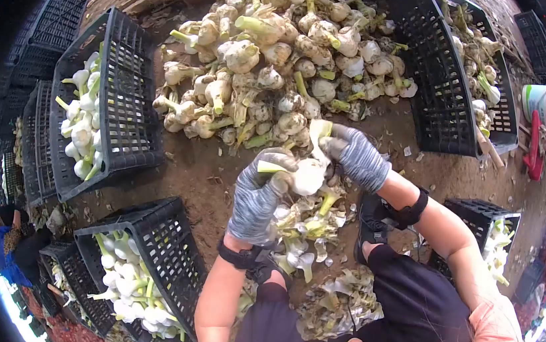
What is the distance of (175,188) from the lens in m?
0.54

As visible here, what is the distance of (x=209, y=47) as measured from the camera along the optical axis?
43.3 centimetres

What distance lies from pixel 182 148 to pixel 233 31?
33.2cm

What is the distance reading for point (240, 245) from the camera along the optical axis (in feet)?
0.95

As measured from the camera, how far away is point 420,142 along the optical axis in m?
0.47

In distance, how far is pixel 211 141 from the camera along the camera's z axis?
0.51 m

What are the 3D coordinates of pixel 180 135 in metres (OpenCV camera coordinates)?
(-0.254, -0.100, 0.514)

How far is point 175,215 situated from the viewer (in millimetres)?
503

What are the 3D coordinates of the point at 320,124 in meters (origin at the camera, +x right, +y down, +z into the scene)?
(0.068, -0.069, 0.291)

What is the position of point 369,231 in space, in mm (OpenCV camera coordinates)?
(244, 151, 459)

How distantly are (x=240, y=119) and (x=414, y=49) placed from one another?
498 millimetres

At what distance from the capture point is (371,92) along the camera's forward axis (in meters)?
0.43

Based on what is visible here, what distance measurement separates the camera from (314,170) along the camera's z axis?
250 mm

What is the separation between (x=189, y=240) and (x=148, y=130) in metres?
0.33

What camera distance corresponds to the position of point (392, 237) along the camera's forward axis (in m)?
0.54

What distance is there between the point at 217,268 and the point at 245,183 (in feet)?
0.48
